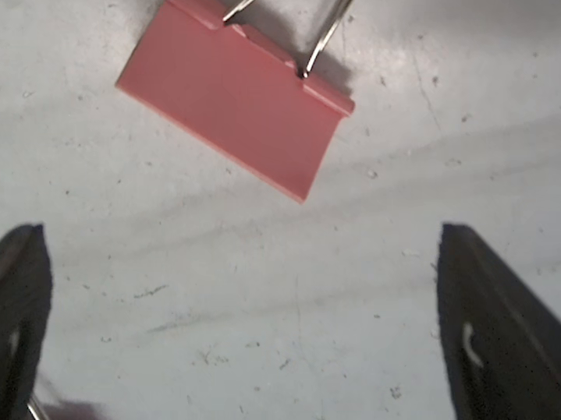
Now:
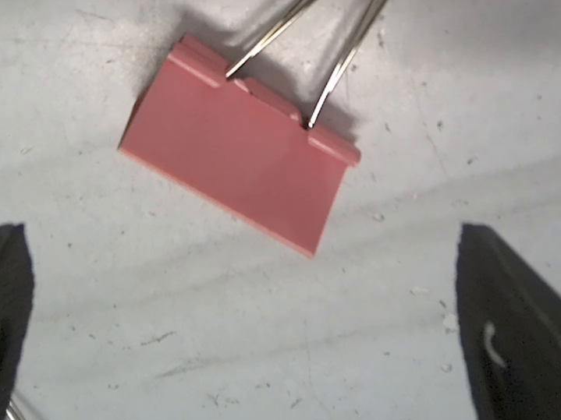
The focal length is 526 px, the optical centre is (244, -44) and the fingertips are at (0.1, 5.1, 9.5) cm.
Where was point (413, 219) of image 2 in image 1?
[406, 177]
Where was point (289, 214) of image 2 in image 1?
[281, 165]
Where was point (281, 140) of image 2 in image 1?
[276, 89]
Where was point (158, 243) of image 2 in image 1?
[153, 193]
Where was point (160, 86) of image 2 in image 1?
[158, 29]
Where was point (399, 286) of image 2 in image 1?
[390, 247]
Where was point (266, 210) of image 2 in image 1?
[259, 158]
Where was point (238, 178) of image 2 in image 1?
[232, 126]
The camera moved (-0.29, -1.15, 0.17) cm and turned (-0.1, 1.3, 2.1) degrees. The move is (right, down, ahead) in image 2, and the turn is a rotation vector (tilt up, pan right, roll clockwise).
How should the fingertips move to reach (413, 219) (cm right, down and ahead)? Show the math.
Match in image 1: (406, 177)
Lens distortion: small
With the camera's turn undone = (406, 177) rotated by (0.1, -1.3, -2.1) degrees = (401, 169)
Parallax in y = 169 - 219 = -50 px
Pixels from centre = 169 - (-44) = 213 px
Depth = (focal length · move down - pixels from centre · move ahead) / parallax = (526 · (-1.15) - 213 · 0.17) / (-50) = (-604.9 - 36.21) / (-50) = -641.11 / (-50) = 12.8 cm
Right of the camera ≈ 4.1 cm
Down from the camera ≈ 6.0 cm
Offset = (right, down, depth) - fingertips = (4.1, 6.0, 12.8) - (0.1, 5.1, 9.5) = (4.0, 0.9, 3.3) cm
Between the fingers? no
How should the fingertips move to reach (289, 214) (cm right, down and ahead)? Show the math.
Match in image 1: (281, 165)
Lens distortion: small
With the camera's turn undone = (281, 165) rotated by (0.1, -1.3, -2.1) degrees = (277, 162)
Parallax in y = 162 - 214 = -52 px
Pixels from centre = 162 - (-44) = 206 px
Depth = (focal length · move down - pixels from centre · move ahead) / parallax = (526 · (-1.15) - 206 · 0.17) / (-52) = (-604.9 - 35.02) / (-52) = -639.92 / (-52) = 12.3 cm
Right of the camera ≈ 1.1 cm
Down from the camera ≈ 5.6 cm
Offset = (right, down, depth) - fingertips = (1.1, 5.6, 12.3) - (0.1, 5.1, 9.5) = (1.0, 0.5, 2.8) cm
Between the fingers? no
